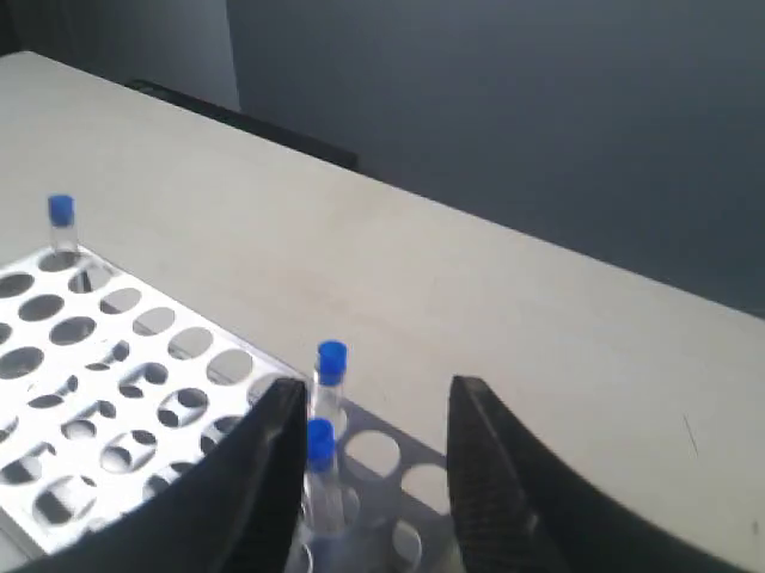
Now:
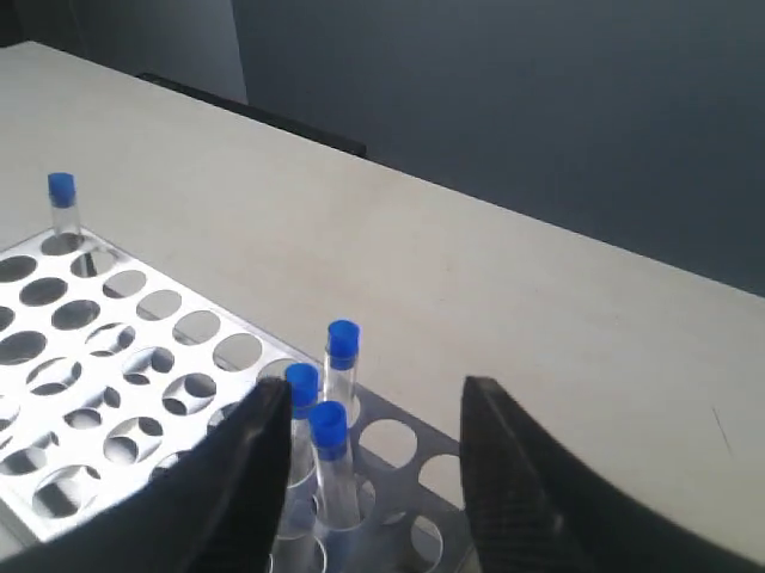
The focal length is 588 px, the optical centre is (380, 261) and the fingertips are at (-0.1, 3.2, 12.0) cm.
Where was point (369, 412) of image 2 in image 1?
[356, 424]
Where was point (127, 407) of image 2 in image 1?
[122, 419]
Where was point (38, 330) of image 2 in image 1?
[36, 345]
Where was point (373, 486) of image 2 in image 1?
[357, 494]
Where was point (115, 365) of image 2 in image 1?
[110, 378]
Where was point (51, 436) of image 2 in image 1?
[47, 446]
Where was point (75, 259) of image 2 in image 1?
[73, 277]
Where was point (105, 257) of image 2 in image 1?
[101, 274]
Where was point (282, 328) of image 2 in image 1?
[273, 344]
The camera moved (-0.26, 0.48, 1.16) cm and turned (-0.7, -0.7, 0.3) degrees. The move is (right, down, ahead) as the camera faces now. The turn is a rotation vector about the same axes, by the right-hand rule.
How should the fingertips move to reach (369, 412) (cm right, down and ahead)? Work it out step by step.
In image 1: (356, 424)
Lens distortion: small
With the camera's turn undone = (356, 424) rotated by (0.7, 0.7, -0.3) degrees = (364, 416)
Disparity in x = 364 - 369 = -5 px, too small to triangulate
Depth ≈ 22.6 cm
Right of the camera = (x - centre x) * depth / focal length = (369 - 380) * 22.6 / 588 = -0.4 cm
Down from the camera = (y - centre y) * depth / focal length = (412 - 261) * 22.6 / 588 = 5.8 cm
Offset = (right, down, depth) - fingertips = (-0.4, 5.8, 22.6) - (-0.1, 3.2, 12.0) = (-0.3, 2.6, 10.6) cm
Between the fingers? no
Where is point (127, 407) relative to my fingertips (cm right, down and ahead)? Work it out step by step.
In image 1: (122, 419)
Lens distortion: small
With the camera's turn undone = (122, 419) rotated by (0.7, 0.7, -0.3) degrees = (132, 412)
Disparity in x = 132 - 127 = 5 px, too small to triangulate
Depth ≈ 23.0 cm
Right of the camera = (x - centre x) * depth / focal length = (127 - 380) * 23.0 / 588 = -9.9 cm
Down from the camera = (y - centre y) * depth / focal length = (407 - 261) * 23.0 / 588 = 5.7 cm
Offset = (right, down, depth) - fingertips = (-9.9, 5.7, 23.0) - (-0.1, 3.2, 12.0) = (-9.8, 2.5, 11.0) cm
Between the fingers? no
